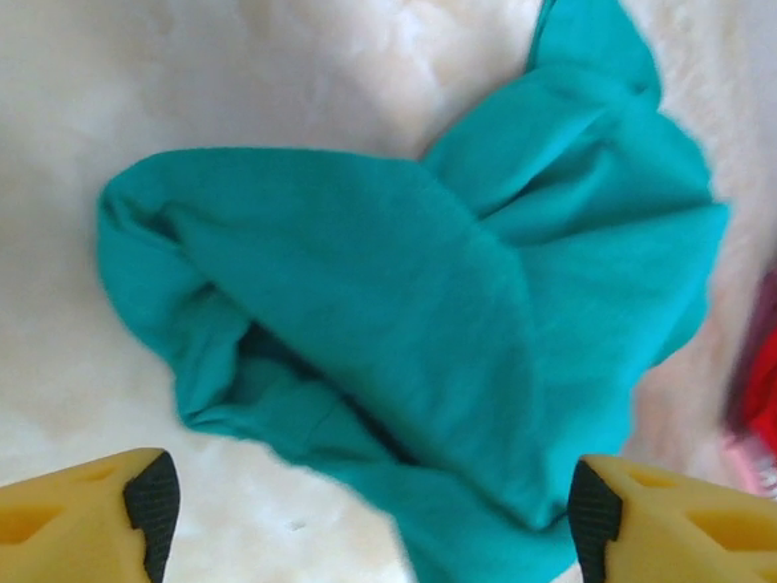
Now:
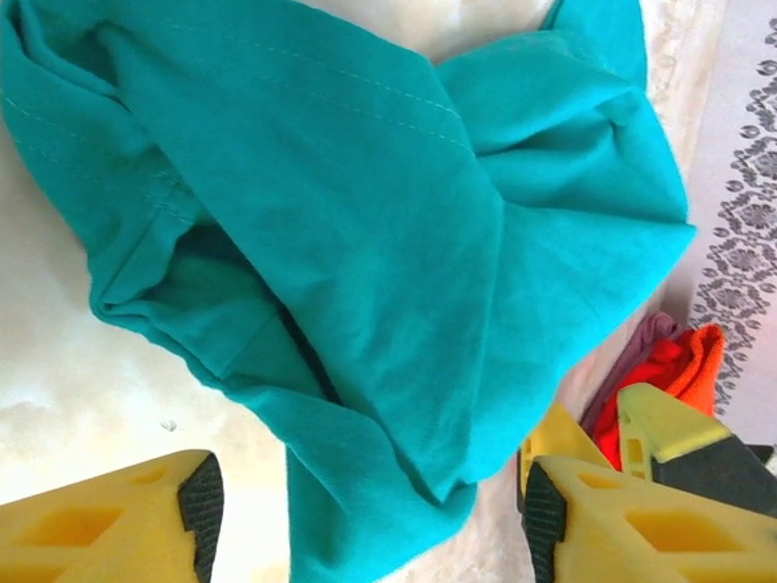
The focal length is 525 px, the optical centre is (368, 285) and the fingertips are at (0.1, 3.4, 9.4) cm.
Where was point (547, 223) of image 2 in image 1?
[564, 252]
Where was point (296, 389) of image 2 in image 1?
[376, 461]
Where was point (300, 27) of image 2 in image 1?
[309, 166]
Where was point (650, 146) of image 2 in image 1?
[649, 148]
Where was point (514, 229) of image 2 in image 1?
[533, 268]
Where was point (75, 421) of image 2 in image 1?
[219, 540]
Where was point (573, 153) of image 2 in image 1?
[575, 179]
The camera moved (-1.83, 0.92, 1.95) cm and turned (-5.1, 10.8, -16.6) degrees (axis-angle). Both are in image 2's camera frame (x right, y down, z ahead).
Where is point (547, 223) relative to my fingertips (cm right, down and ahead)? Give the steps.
Match in image 1: (564, 252)
Lens distortion: small
Corrected for the turn = (564, 252) rotated by (5.1, -10.8, 16.6) degrees = (467, 249)
Shift in x = 467 - 547 = -80 px
Pixels from centre = 467 - 368 = 99 px
Depth = (focal length · move right - pixels from centre · move ahead) / shift = (525 · (-1.83) - 99 · 1.95) / (-80) = (-960.75 - 193.05) / (-80) = -1153.8 / (-80) = 14.4 cm
Right of the camera = (x - centre x) · depth / focal length = (547 - 368) · 14.4 / 525 = 4.9 cm
Down from the camera = (y - centre y) · depth / focal length = (223 - 285) · 14.4 / 525 = -1.7 cm
Offset = (right, down, depth) - fingertips = (4.9, -1.7, 14.4) - (0.1, 3.4, 9.4) = (4.8, -5.1, 5.0) cm
Would closing now pinch that exact spot? no
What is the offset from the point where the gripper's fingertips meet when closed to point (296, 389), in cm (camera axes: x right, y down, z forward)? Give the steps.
Match in image 1: (376, 461)
Lens distortion: small
Corrected for the turn = (376, 461) rotated by (5.1, -10.8, 16.6) degrees = (234, 395)
Shift in x = 234 - 296 = -62 px
Pixels from centre = 234 - 368 = -134 px
Depth = (focal length · move right - pixels from centre · move ahead) / shift = (525 · (-1.83) - (-134) · 1.95) / (-62) = (-960.75 - (-261.3)) / (-62) = -699.45 / (-62) = 11.3 cm
Right of the camera = (x - centre x) · depth / focal length = (296 - 368) · 11.3 / 525 = -1.5 cm
Down from the camera = (y - centre y) · depth / focal length = (389 - 285) · 11.3 / 525 = 2.2 cm
Offset = (right, down, depth) - fingertips = (-1.5, 2.2, 11.3) - (0.1, 3.4, 9.4) = (-1.6, -1.2, 1.9) cm
Would closing now pinch that exact spot? no
